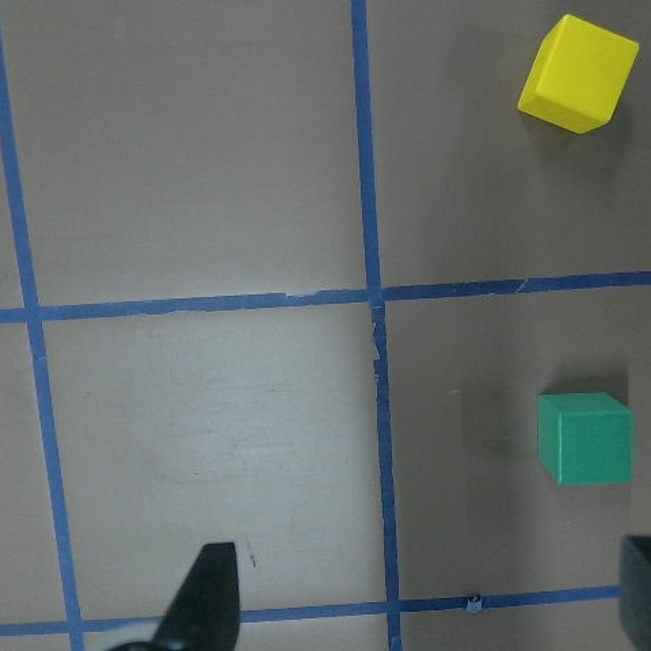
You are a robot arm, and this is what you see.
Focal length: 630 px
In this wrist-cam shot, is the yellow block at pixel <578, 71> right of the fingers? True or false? true
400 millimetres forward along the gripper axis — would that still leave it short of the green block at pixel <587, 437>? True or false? false
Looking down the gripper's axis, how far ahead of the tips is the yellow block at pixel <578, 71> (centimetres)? about 24.1 centimetres
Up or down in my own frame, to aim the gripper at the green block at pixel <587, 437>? down
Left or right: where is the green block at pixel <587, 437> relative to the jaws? right
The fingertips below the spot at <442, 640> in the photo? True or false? false
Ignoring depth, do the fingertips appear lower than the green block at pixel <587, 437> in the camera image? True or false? true
